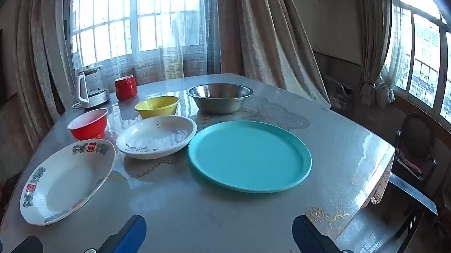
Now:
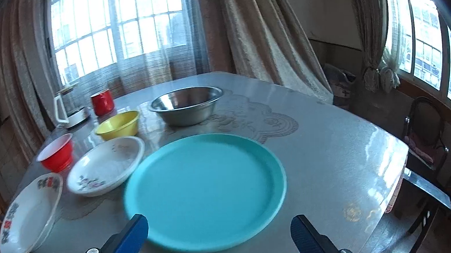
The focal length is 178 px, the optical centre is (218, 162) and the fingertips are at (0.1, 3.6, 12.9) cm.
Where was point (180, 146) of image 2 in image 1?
[226, 127]
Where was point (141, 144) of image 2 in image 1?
[192, 121]
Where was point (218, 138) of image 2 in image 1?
[254, 125]
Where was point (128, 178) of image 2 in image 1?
[186, 147]
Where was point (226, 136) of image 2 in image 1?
[261, 123]
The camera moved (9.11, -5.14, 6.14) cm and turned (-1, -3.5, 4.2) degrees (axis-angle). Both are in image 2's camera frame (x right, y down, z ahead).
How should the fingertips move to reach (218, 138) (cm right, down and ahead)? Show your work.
In image 1: (254, 125)
Lens distortion: small
With the camera's turn undone = (254, 125) rotated by (1, 3.5, -4.2) degrees = (263, 118)
Shift in x = 263 − 218 = 45 px
Pixels from centre = 263 − 218 = 45 px
Depth = (focal length × move right − pixels from centre × move ahead) / shift = (178 × 9.11 − 45 × 6.14) / 45 = (1621.58 − 276.3) / 45 = 1345.28 / 45 = 29.9 cm
Right of the camera = (x − centre x) × depth / focal length = (218 − 218) × 29.9 / 178 = 0.0 cm
Down from the camera = (y − centre y) × depth / focal length = (138 − 162) × 29.9 / 178 = -4.0 cm
Offset = (right, down, depth) − fingertips = (0.0, -4.0, 29.9) − (0.1, 3.6, 12.9) = (-0.1, -7.6, 17.0) cm
Would the fingertips close on that exact spot? no
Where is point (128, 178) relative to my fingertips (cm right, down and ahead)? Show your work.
In image 1: (186, 147)
Lens distortion: too large to triangulate
Estimated depth ≈ 23.7 cm
Right of the camera ≈ -13.3 cm
Down from the camera ≈ 2.3 cm
Offset = (right, down, depth) − fingertips = (-13.3, 2.3, 23.7) − (0.1, 3.6, 12.9) = (-13.4, -1.3, 10.8) cm
Would the fingertips close on that exact spot? no
